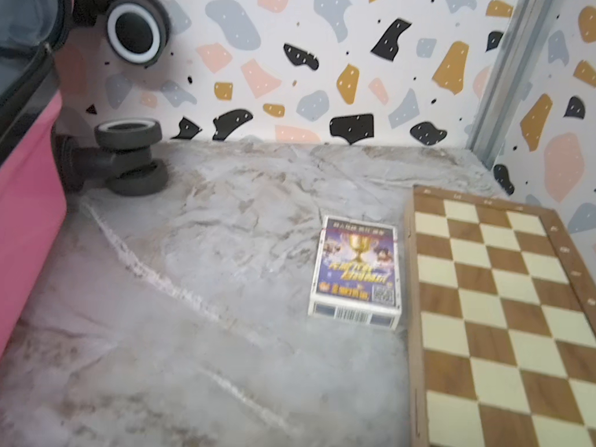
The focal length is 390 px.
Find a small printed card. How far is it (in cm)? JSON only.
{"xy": [356, 281], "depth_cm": 26.2}
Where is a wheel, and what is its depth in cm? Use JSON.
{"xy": [121, 135], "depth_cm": 31.3}
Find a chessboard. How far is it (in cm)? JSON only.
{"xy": [526, 378], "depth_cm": 20.2}
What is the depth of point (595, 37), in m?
0.358
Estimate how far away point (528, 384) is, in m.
0.200
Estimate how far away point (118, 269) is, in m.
0.281
